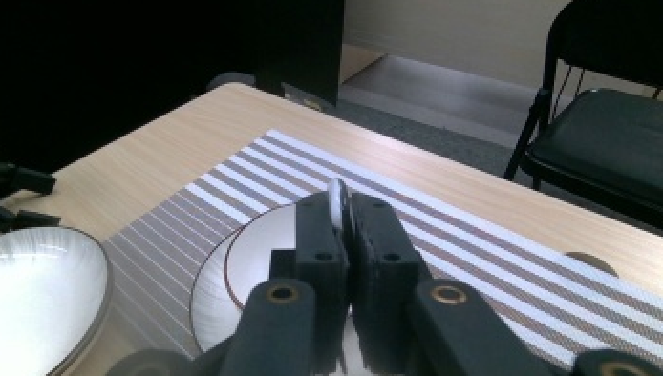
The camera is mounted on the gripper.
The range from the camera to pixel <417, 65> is 2.20 metres.
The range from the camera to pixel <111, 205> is 0.45 metres.
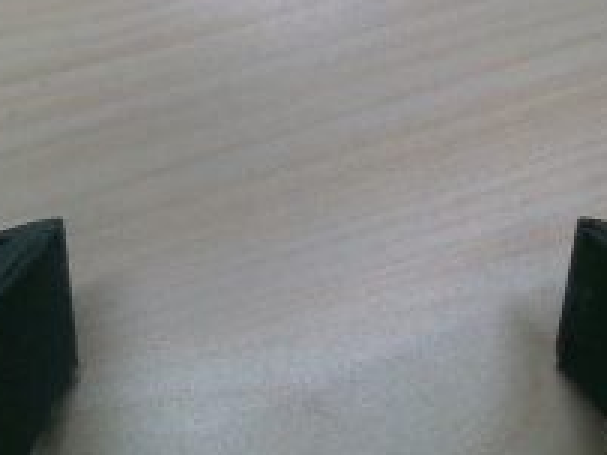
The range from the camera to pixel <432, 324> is 0.11 metres.
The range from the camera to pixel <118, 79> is 0.13 metres.
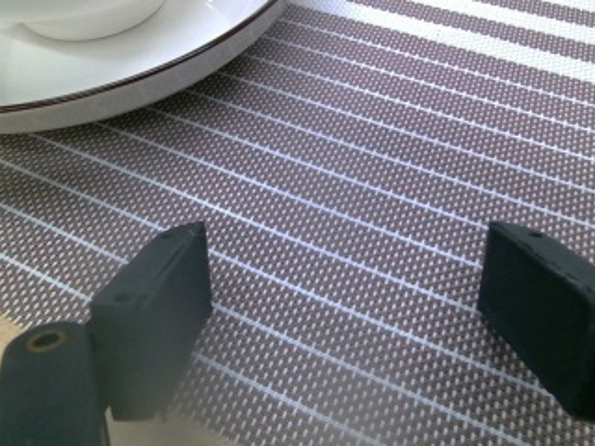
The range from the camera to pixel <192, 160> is 0.13 metres.
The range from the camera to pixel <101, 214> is 0.12 metres.
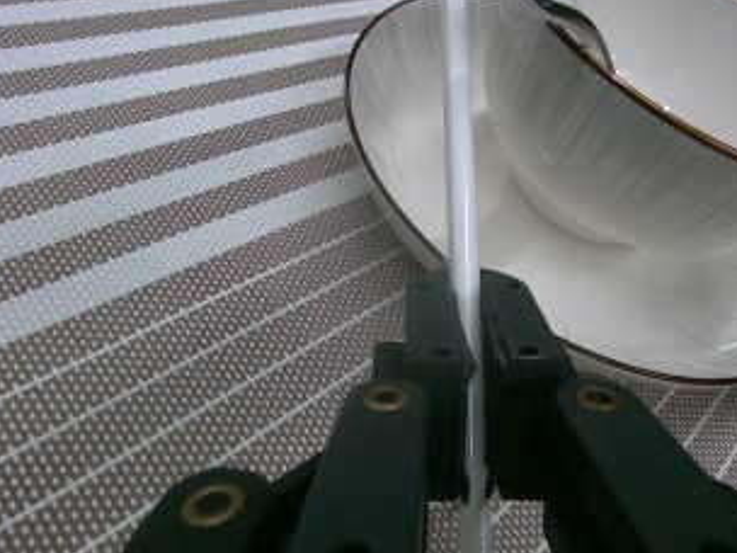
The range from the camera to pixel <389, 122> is 0.18 metres.
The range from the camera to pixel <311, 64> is 0.21 metres.
